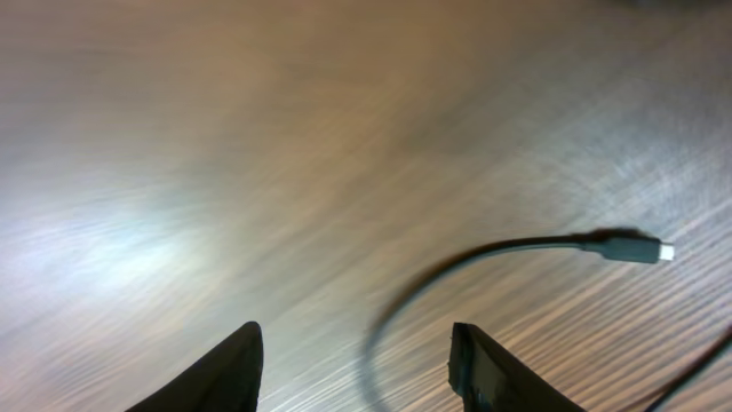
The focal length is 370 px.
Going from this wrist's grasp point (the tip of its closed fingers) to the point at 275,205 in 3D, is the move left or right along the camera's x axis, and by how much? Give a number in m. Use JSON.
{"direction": "left", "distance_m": 0.038}

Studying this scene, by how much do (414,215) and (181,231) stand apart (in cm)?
10.4

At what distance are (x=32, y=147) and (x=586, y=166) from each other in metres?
0.233

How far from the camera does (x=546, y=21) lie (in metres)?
0.140

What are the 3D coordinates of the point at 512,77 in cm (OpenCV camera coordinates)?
(6.0, -5.1, 14.7)

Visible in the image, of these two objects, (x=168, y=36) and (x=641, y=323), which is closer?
(x=168, y=36)

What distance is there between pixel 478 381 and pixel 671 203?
0.152 meters

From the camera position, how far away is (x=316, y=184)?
0.160m

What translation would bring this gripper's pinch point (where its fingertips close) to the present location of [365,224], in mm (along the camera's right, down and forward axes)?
(2, -26, 72)

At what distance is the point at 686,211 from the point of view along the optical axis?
0.169 m

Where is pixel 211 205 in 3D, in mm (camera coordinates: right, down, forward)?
(-66, 0, 161)

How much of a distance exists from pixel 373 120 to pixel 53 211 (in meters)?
0.145

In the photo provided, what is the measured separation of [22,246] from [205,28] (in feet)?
0.426

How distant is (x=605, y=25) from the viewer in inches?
5.57

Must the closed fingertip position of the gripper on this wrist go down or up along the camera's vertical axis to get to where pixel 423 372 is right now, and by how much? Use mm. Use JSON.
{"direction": "down", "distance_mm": 54}

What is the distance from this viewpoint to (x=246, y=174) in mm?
157

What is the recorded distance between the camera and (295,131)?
0.152 m

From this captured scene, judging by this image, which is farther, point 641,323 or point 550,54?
point 641,323

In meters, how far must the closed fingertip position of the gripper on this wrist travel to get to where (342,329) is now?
0.095

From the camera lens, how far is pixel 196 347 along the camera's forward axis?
18.6 cm

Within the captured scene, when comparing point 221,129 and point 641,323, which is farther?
point 641,323

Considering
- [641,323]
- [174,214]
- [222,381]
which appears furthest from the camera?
[641,323]

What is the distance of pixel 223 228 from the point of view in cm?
16.5

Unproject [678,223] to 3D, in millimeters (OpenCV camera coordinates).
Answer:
(147, 9, 171)

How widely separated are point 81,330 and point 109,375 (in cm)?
3.0

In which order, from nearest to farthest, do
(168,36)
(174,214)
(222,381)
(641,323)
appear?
(222,381) < (168,36) < (174,214) < (641,323)

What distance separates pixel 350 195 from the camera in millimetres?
162
